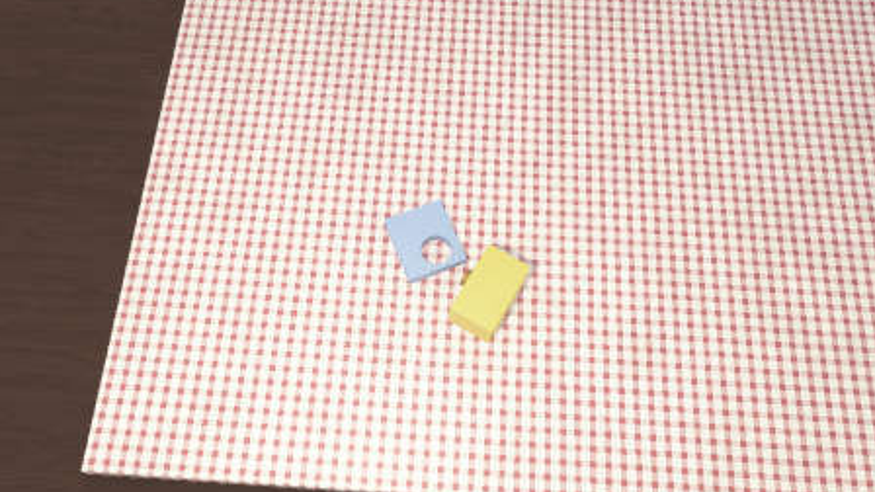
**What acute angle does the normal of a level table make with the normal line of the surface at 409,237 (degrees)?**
0 deg

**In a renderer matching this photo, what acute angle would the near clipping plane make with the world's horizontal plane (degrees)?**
22 deg

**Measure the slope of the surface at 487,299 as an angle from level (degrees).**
0 deg

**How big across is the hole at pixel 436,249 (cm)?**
3.9 centimetres

